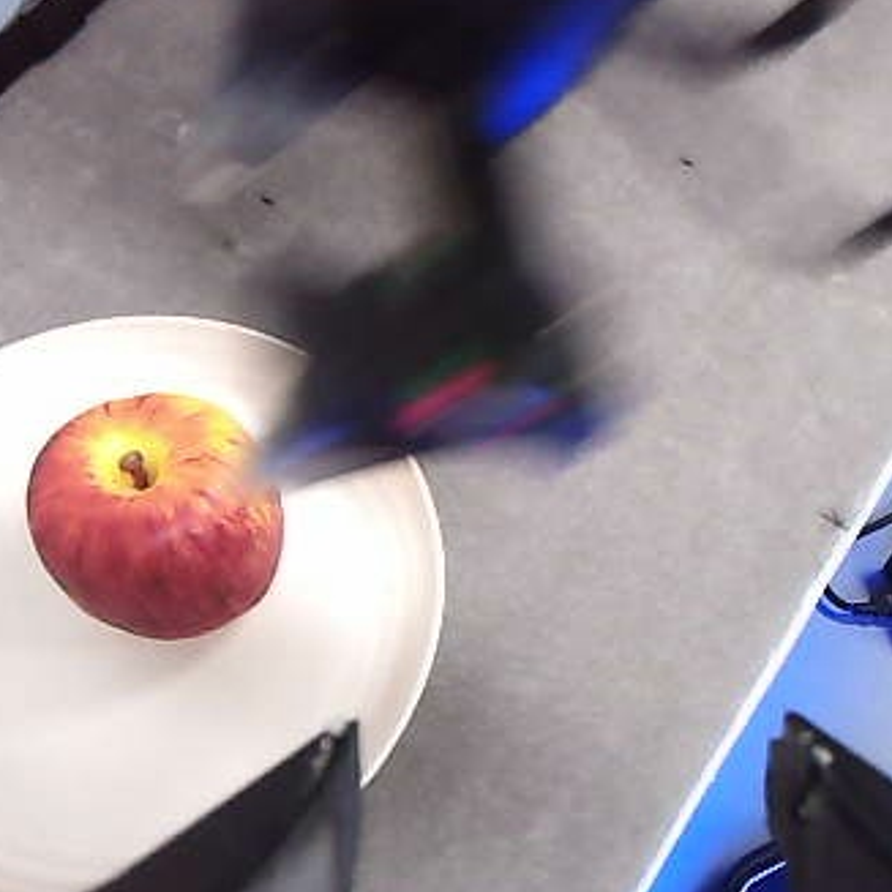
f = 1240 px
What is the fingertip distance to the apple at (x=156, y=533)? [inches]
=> 9.1 inches.
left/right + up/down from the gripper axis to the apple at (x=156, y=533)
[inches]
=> Left 4.4 inches; down 2.0 inches.
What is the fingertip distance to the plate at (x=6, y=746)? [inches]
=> 12.4 inches.
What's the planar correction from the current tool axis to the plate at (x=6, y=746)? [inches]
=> Left 6.9 inches; down 5.3 inches.
